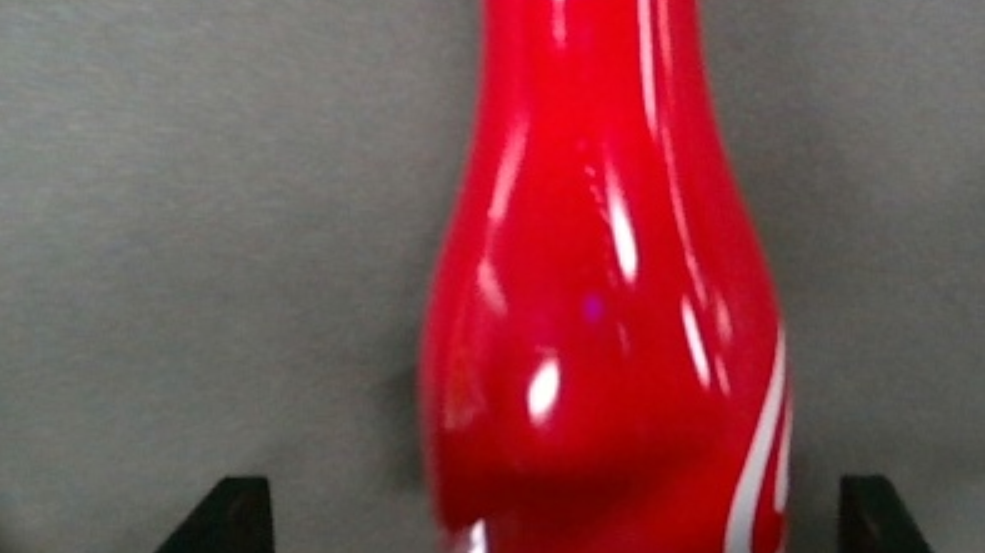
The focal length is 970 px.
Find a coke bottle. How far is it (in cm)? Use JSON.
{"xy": [603, 339], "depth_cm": 11.8}
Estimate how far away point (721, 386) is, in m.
0.121
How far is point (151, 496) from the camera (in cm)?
16.4
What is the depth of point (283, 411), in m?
0.161
